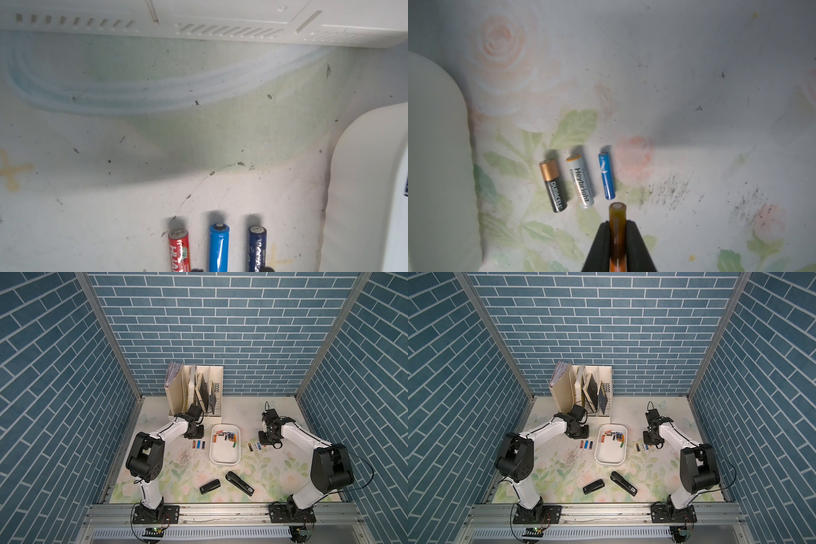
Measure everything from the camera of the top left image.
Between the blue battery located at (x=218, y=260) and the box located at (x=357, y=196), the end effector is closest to the blue battery.
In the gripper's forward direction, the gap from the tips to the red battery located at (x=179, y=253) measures 3.1 cm.
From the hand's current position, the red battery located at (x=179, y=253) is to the left.
